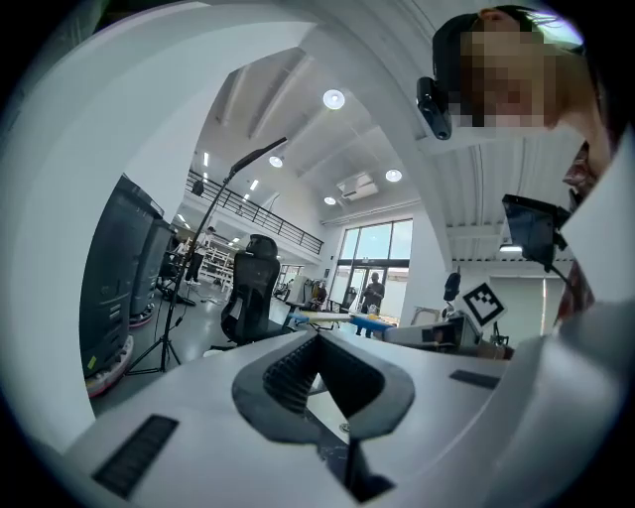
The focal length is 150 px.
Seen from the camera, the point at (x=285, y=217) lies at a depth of 6629 millimeters.
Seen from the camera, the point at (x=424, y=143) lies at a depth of 1144 millimeters.
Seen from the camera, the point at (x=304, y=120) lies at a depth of 4103 millimeters.
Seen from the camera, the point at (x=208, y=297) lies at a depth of 2990 millimeters.
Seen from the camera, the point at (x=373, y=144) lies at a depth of 4105 millimeters.
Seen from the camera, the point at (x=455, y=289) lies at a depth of 1086 millimeters.
